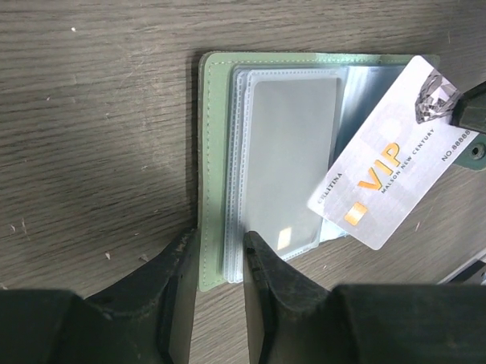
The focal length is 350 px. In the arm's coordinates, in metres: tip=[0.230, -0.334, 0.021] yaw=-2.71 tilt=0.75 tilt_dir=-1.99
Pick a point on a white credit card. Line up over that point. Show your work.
White credit card: at (405, 146)
Spot straight below the gripper: (214, 232)
Gap right in the picture ~ 0.093 m
Gap up in the picture ~ 0.031 m
Picture right, in the arm's axes = (cos(yaw), sin(yaw)) = (cos(-2.71), sin(-2.71)) = (-0.908, -0.418)
Picture up, in the arm's axes = (-sin(yaw), cos(yaw)) = (0.418, -0.908)
Move = gap right * picture right + gap up * picture up = 0.093 * (-0.908, -0.418) + 0.031 * (0.418, -0.908) = (-0.071, -0.067) m
Goal = tip + move = (0.230, -0.334) + (-0.071, -0.067) = (0.159, -0.401) m
Distance to move = sqrt((-0.071)**2 + (-0.067)**2) = 0.098 m
Lined up before the move (within 0.02 m)? 0.098 >= 0.02, so no
